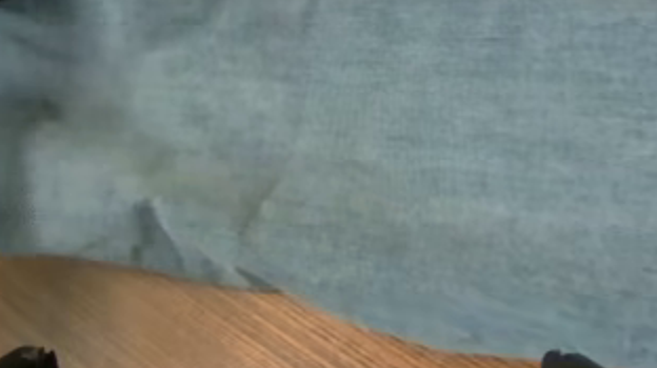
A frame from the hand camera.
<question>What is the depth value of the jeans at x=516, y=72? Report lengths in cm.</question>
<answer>27.3 cm.</answer>
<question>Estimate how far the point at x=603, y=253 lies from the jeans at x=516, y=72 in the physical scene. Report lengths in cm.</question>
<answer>7.6 cm.</answer>
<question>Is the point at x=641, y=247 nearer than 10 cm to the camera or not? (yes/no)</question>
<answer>No.</answer>
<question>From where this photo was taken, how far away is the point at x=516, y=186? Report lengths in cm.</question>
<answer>26.9 cm.</answer>
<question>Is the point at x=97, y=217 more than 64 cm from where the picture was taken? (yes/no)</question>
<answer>No.</answer>
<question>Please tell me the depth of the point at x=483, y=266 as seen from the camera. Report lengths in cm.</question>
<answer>27.2 cm.</answer>
